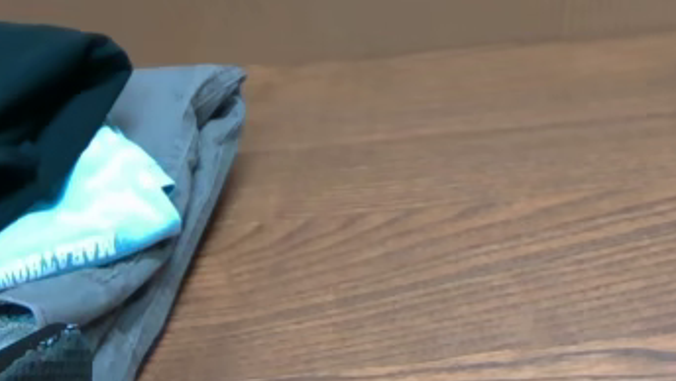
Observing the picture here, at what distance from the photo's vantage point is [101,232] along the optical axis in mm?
306

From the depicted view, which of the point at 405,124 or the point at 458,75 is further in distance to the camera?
the point at 458,75

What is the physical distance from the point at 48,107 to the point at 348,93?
268 millimetres

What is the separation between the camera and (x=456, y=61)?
583 millimetres

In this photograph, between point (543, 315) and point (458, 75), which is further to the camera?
point (458, 75)

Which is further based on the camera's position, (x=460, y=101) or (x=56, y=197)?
(x=460, y=101)

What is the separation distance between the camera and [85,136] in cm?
33.7

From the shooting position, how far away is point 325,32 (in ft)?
1.963

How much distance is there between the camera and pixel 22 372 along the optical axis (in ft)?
0.280

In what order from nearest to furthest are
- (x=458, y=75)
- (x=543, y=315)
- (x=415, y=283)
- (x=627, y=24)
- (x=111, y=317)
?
(x=111, y=317) < (x=543, y=315) < (x=415, y=283) < (x=458, y=75) < (x=627, y=24)

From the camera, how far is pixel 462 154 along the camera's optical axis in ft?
1.488

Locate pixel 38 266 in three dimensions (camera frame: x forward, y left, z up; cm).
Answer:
(28.9, 12.7, -3.2)

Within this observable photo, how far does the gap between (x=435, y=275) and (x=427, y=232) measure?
3.8 cm

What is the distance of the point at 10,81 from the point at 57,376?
26.3cm

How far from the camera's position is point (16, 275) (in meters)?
0.285

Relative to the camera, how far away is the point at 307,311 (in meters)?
0.344

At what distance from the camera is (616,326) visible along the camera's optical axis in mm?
310

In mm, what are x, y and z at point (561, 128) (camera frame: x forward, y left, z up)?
(468, -169, 47)

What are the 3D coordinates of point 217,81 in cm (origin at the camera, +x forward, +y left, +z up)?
(40.0, 7.4, 6.8)

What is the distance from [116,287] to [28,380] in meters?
0.220

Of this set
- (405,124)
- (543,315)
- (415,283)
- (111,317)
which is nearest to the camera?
(111,317)

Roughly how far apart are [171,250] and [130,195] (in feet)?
0.124

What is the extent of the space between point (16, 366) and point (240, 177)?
374 millimetres
